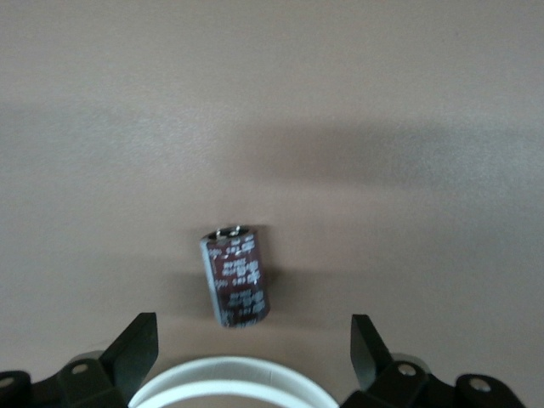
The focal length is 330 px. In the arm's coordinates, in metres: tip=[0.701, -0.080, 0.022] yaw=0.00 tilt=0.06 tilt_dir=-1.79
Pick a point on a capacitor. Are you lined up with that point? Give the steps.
Capacitor: at (235, 277)
Spot straight below the gripper: (254, 329)
Error right in the picture ≈ -0.009 m
Error up in the picture ≈ 0.028 m
Picture right, in the arm's axes = (cos(yaw), sin(yaw)) = (cos(0.00), sin(0.00)) = (1.000, 0.000)
Picture up, in the arm's axes = (-sin(yaw), cos(yaw)) = (0.000, 1.000)
Move = error right × picture right + error up × picture up = -0.009 × (1.000, 0.000) + 0.028 × (0.000, 1.000) = (-0.009, 0.028) m
New position = tip + move = (0.701, -0.080) + (-0.009, 0.028) = (0.692, -0.052) m
Length of the move = √((-0.009)² + 0.028²) = 0.029 m
Lined up (within 0.02 m)? 0.029 ≥ 0.02, so no
